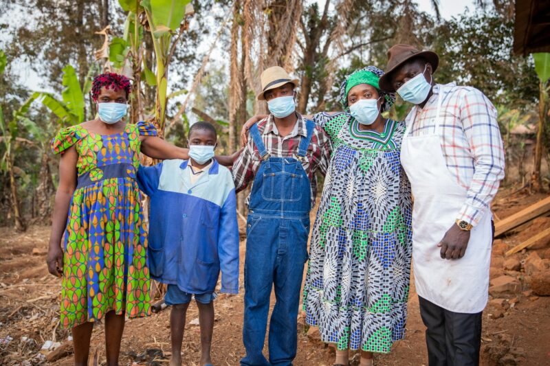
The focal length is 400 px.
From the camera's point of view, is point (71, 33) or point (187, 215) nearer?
point (187, 215)

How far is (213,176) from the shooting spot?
272cm

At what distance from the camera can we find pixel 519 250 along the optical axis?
5180 mm

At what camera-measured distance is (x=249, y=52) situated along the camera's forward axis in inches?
242

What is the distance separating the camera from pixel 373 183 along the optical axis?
8.29 ft

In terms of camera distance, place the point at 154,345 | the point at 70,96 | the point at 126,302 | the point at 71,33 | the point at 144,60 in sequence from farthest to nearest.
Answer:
the point at 71,33, the point at 70,96, the point at 144,60, the point at 154,345, the point at 126,302

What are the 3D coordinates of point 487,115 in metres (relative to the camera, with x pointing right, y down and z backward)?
(1.11, -0.36, -2.09)

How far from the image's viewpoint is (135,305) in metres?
2.48

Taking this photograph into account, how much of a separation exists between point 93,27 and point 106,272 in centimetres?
1144

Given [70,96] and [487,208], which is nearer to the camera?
[487,208]

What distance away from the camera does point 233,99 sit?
652 cm

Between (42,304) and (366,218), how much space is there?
4097 millimetres

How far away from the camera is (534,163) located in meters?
8.28

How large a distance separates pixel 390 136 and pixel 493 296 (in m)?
2.57

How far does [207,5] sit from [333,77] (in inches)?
259

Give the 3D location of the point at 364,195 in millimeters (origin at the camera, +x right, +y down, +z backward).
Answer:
(562, 78, -2521)

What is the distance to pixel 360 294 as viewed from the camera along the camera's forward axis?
2.52m

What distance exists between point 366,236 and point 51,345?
2.98 metres

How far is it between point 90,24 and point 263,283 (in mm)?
11804

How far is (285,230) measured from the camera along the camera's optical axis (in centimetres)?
263

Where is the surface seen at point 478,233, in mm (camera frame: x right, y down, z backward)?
(1082, 266, -2119)

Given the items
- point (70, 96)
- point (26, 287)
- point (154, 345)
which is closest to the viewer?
point (154, 345)

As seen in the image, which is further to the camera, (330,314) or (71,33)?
(71,33)
